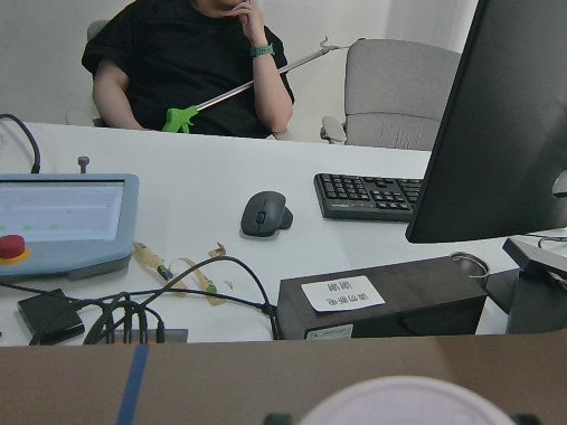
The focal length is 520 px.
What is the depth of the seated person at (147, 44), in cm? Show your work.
Real size ≈ 50.9 cm
Edges: (83, 56), (264, 24)
Size in the image = sqrt((264 - 83)^2 + (56 - 24)^2) = 184 px
Distance from the camera = focal length * real size / size in the image = 520 * 50.9 / 184 = 143.8 cm
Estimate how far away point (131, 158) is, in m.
0.904
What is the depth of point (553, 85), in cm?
51.2
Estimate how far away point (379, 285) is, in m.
0.583
